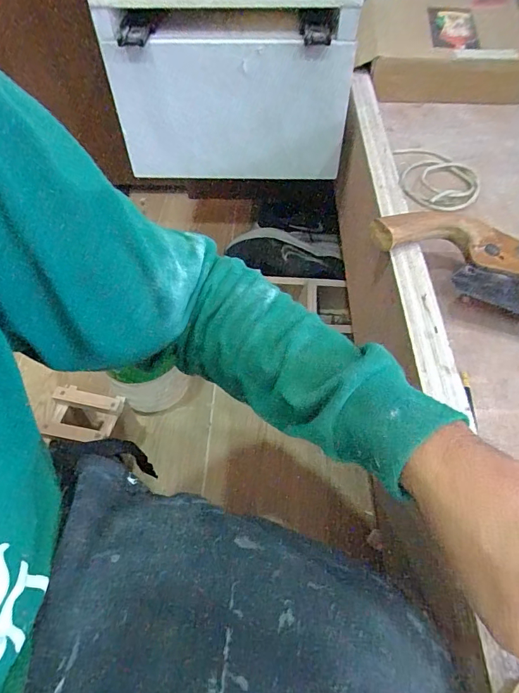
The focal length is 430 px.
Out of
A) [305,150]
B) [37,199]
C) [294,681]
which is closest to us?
[37,199]

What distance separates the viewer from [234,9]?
566mm

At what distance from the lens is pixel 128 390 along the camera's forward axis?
730 millimetres

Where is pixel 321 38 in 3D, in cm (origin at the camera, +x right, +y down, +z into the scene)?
(8.4, -41.9, 57.9)

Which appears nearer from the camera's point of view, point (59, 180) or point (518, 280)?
point (59, 180)

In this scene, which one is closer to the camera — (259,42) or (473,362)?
(473,362)

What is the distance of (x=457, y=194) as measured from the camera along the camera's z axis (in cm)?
57.6

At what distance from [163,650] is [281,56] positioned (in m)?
0.697

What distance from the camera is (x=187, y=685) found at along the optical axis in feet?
0.812

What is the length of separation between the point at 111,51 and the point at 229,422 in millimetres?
605

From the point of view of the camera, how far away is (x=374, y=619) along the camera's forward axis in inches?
9.64

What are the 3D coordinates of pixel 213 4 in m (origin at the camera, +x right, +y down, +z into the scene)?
(-0.061, -0.457, 0.568)

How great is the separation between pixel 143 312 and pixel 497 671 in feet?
0.991

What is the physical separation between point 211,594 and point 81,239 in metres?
0.230

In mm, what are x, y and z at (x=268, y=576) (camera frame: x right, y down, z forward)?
(6, 148, 274)

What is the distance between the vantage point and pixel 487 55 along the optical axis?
759mm

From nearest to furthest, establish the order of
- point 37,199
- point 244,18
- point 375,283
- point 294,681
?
1. point 37,199
2. point 294,681
3. point 244,18
4. point 375,283

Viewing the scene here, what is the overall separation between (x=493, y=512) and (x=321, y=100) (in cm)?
64.6

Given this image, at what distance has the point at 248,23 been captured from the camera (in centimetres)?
58.4

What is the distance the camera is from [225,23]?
1.912 ft

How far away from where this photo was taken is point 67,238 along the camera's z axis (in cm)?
22.8

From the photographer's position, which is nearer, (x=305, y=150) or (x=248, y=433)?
(x=305, y=150)

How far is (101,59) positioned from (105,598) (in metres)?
0.674
